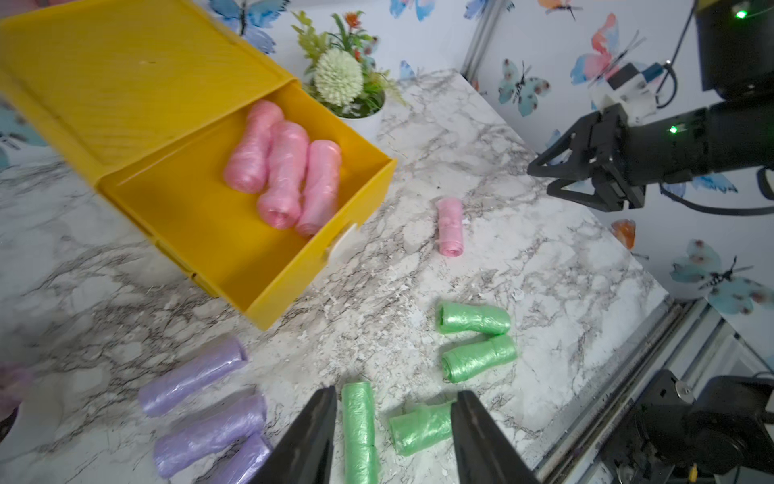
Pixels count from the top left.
Question: Distance and direction, both horizontal and vertical, from the gripper's aim to the pink roll @ (246, 174) (m)? Just the number. Use signs: + is right and down.
Answer: (-0.138, -0.029)

Question: Quick one: lateral offset from the jaws to the green roll @ (469, 360) (m)? Just the number. Count right as positive.
Answer: 0.106

Question: What lateral offset separates the purple roll @ (181, 382) from the gripper's fingertips (m)? Just the number. Count right as positive.
Answer: -0.233

Question: How much reach is still needed along the approach axis to get level with the pink roll @ (246, 174) (m)? Just the number.
Answer: 0.197

Question: please estimate depth for the purple roll @ (181, 382)
In m, please. Just the number.
Answer: 0.301

Question: Suppose you drive the end effector forward by 0.1 metres. Would you still come up short of the green roll @ (469, 360)? (yes/no)
Answer: yes

